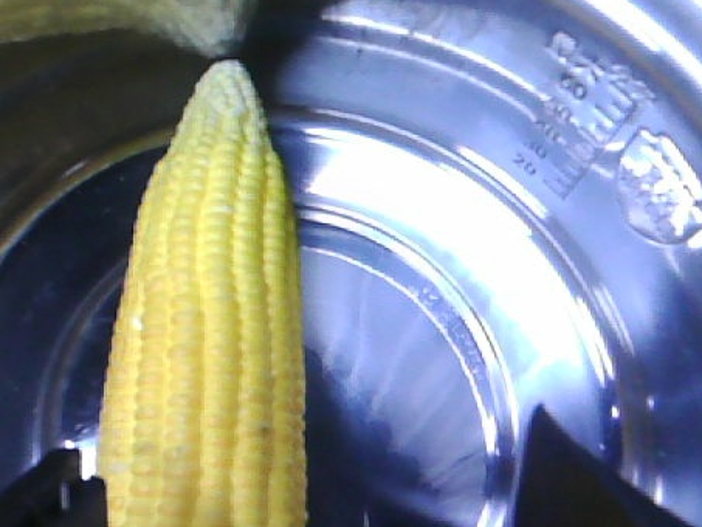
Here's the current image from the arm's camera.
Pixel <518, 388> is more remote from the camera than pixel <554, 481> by 5 inches.
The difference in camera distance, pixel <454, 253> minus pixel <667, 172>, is 2 inches.
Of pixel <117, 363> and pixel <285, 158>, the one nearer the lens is pixel <117, 363>.
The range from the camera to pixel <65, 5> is 7 inches.
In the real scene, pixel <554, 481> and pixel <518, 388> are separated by 5 inches, point to point.
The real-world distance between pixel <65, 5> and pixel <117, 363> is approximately 3 inches.
